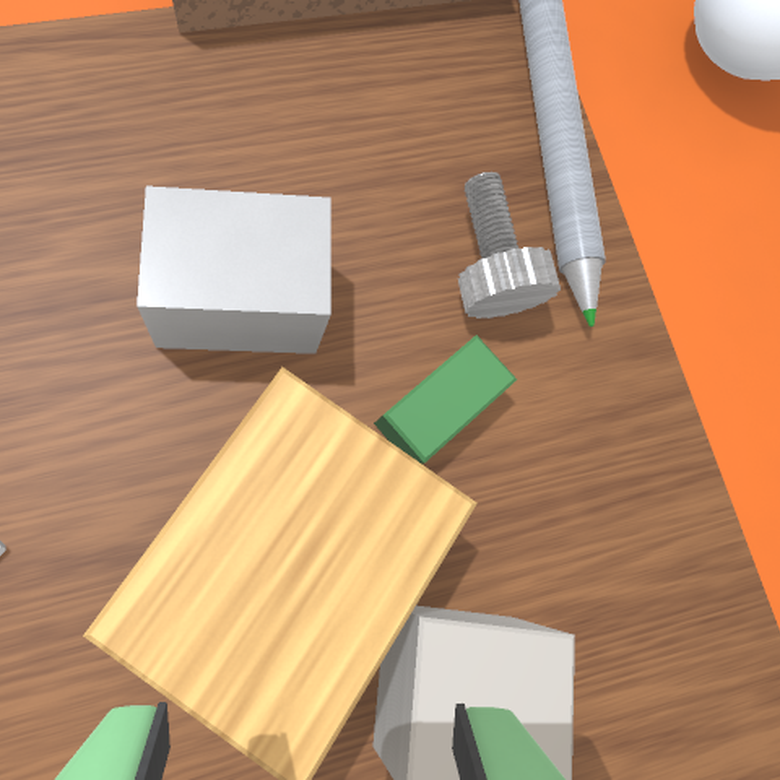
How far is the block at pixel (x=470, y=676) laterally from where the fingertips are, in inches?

right 1.4

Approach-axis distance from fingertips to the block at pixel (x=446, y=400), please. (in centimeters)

10.8

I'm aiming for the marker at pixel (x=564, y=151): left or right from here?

right

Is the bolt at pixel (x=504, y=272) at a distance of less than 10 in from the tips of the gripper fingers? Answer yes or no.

Yes

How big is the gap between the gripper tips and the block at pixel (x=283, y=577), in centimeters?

6.1

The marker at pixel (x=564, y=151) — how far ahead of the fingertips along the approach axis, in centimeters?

15.7

